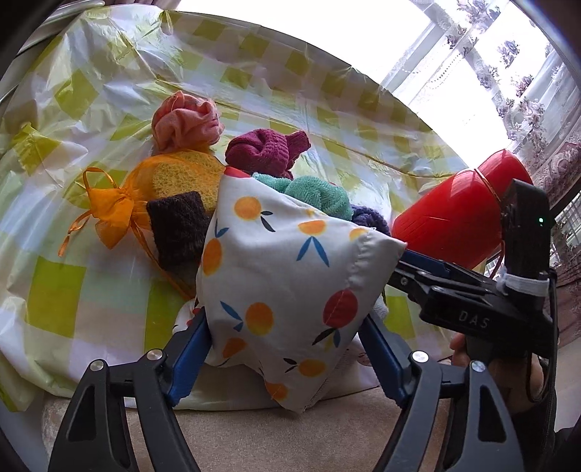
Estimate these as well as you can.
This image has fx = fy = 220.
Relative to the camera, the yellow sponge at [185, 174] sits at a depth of 180mm.
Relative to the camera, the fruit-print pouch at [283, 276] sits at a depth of 82mm.
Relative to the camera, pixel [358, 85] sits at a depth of 440mm.
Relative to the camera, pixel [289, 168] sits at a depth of 263mm.
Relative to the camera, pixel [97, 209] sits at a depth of 111mm.
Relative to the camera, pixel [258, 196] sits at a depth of 95mm.
